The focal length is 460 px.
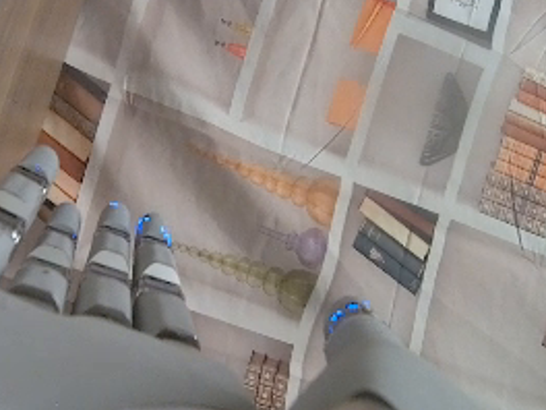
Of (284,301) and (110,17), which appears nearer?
(110,17)

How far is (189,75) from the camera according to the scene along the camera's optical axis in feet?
1.810

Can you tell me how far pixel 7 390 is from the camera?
0.180ft

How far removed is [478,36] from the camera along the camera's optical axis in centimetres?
66.3

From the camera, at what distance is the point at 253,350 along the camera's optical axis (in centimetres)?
58.4

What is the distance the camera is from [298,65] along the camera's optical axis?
1.951 feet

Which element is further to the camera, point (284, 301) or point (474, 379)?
point (474, 379)

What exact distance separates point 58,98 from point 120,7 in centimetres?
12.6

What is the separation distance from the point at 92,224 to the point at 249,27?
0.293 m

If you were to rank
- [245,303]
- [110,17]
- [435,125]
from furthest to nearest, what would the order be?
[435,125] > [245,303] > [110,17]

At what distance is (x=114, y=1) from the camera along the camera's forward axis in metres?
0.524

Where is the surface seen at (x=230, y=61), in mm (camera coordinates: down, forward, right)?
(-163, 570, -56)

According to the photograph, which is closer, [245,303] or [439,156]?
[245,303]

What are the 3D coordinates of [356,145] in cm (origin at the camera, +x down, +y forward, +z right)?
(-6.8, 62.1, 9.7)

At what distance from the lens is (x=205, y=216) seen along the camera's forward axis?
563 millimetres

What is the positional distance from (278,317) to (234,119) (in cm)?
23.5

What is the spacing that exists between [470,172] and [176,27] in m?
0.412

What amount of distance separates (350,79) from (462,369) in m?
0.373

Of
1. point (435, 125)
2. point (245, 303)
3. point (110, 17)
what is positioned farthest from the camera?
point (435, 125)

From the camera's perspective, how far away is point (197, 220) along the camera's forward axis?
0.560m

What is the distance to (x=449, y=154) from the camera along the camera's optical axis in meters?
0.659

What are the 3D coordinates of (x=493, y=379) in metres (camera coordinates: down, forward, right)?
(0.210, 0.684, 0.273)

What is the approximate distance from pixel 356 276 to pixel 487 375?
0.216m
